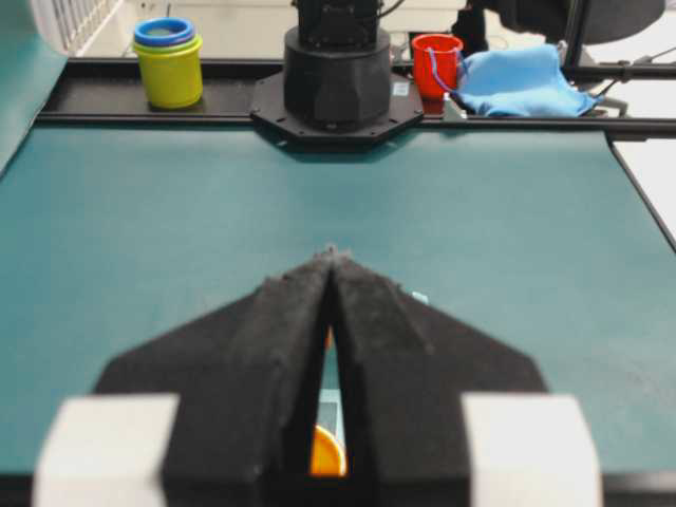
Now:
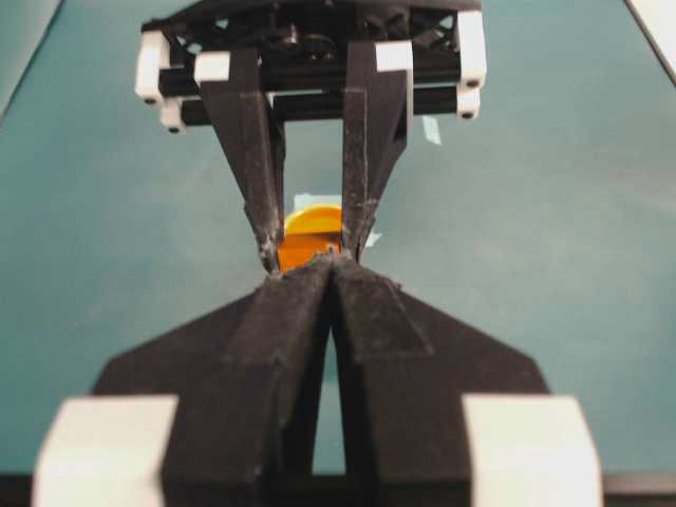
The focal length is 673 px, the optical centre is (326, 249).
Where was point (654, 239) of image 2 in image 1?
out of view
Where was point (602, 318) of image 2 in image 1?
out of view
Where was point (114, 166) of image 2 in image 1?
[55, 337]
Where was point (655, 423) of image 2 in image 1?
out of view
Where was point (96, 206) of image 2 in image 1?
[23, 393]
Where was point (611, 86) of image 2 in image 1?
[638, 261]
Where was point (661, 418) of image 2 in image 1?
out of view
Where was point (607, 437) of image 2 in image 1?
out of view
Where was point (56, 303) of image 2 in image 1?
out of view
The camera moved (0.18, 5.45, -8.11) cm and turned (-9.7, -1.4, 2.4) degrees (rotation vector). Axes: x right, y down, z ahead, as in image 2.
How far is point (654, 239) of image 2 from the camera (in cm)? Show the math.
In image 1: out of view, so can't triangulate
Depth ~ 42.7 cm
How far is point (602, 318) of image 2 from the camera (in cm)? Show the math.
In image 1: out of view, so can't triangulate
Depth ~ 37.8 cm
